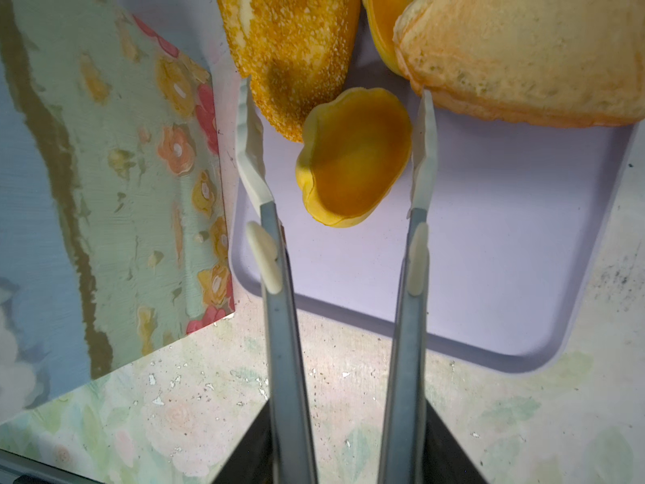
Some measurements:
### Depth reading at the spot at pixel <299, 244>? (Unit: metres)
0.242

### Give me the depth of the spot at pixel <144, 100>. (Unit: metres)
0.190

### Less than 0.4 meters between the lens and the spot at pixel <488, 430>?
yes

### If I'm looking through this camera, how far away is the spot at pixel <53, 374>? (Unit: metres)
0.140

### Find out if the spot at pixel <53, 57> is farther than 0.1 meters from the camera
yes

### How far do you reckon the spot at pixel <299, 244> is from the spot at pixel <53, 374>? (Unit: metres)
0.161

